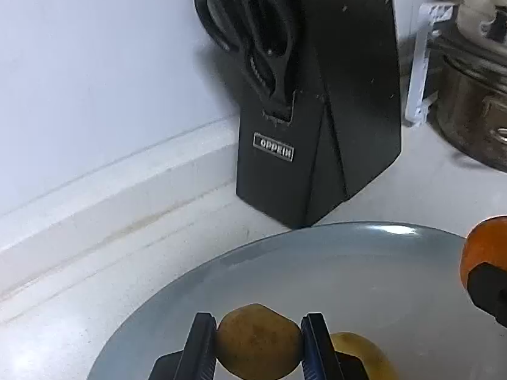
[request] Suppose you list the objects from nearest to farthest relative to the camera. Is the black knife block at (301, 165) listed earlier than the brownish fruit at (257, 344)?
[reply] no
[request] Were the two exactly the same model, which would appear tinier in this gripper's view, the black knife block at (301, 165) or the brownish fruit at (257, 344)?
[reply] the black knife block
